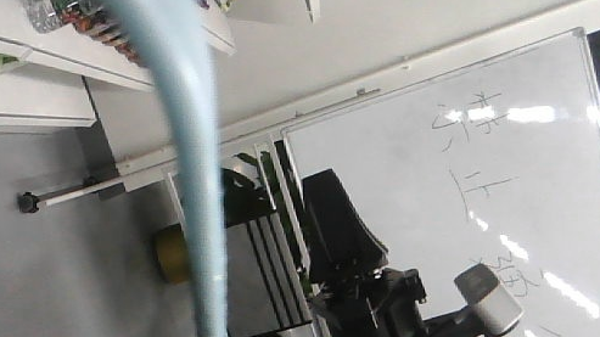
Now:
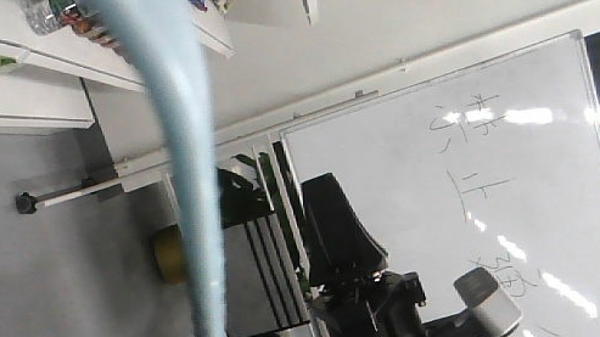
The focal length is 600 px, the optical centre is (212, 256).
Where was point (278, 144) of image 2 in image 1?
[280, 142]
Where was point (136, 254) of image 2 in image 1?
[138, 254]
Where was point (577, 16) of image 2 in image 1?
[579, 13]
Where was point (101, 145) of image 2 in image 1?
[103, 144]
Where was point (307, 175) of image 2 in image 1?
[308, 172]
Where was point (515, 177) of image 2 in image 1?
[517, 176]
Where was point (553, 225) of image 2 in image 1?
[555, 224]
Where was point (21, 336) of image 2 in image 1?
[22, 335]
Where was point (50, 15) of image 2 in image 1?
[52, 13]
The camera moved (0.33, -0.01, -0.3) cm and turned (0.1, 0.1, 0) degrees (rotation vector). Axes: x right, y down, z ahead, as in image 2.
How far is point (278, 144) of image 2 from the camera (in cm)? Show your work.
Same point in image 1: (280, 142)
Lens distortion: small
With the camera's turn undone = (280, 142) rotated by (-0.1, -0.1, 0) degrees = (279, 143)
Shift in x = 279 - 278 = 1 px, too small to triangulate
Depth: about 213.3 cm
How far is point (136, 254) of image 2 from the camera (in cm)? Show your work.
Same point in image 1: (138, 254)
Lens distortion: small
With the camera's turn undone = (138, 254) rotated by (-0.1, -0.1, 0) degrees = (137, 255)
Shift in x = 137 - 136 = 1 px, too small to triangulate
Depth: about 244.5 cm
